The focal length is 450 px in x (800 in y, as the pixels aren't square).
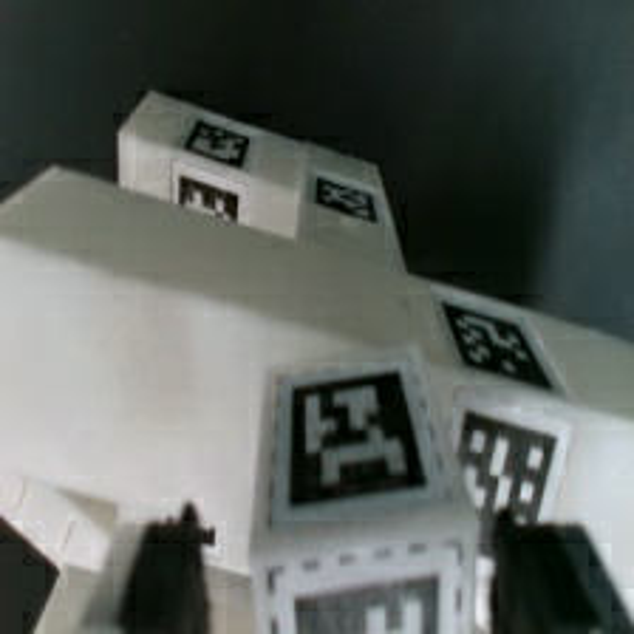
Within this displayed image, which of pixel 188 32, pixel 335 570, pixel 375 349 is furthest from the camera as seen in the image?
pixel 188 32

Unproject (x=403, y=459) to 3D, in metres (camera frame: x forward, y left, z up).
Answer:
(0.066, -0.012, -0.012)

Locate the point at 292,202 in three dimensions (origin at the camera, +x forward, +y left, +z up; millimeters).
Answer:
(149, 10, 21)

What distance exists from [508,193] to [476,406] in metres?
0.109

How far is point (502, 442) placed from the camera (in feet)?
0.301

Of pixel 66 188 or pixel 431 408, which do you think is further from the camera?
pixel 66 188

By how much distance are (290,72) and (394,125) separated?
43 millimetres

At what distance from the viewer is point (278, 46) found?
17.0 cm

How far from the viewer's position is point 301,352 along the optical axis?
0.287ft

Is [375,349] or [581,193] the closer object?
[375,349]

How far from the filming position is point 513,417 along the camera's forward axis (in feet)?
0.297

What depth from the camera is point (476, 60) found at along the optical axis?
17.1cm

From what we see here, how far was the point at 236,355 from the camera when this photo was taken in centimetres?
8.7

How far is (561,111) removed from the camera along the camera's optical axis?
175 millimetres

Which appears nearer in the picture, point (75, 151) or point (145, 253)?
point (145, 253)

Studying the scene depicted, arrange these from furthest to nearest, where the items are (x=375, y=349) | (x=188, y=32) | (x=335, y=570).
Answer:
(x=188, y=32) → (x=375, y=349) → (x=335, y=570)

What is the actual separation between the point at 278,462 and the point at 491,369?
49 mm

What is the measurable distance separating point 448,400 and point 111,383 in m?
0.067

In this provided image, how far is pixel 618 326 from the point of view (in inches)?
7.65

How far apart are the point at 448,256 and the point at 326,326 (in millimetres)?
113

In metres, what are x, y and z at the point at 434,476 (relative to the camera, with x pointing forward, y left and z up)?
(0.064, -0.016, -0.013)

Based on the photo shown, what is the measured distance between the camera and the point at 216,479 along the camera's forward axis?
0.305ft

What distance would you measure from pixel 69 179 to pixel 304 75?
9.3 centimetres
